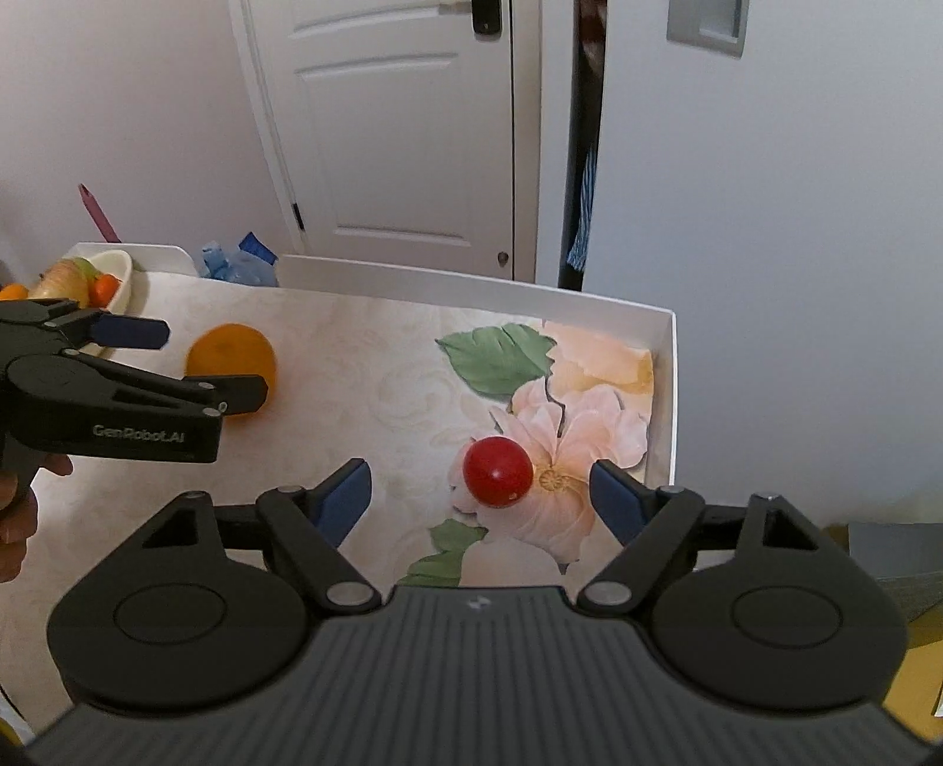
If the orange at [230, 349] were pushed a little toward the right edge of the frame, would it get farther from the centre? no
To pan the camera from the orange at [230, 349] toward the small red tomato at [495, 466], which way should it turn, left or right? right
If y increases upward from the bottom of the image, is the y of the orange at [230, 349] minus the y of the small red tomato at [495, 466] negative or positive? positive
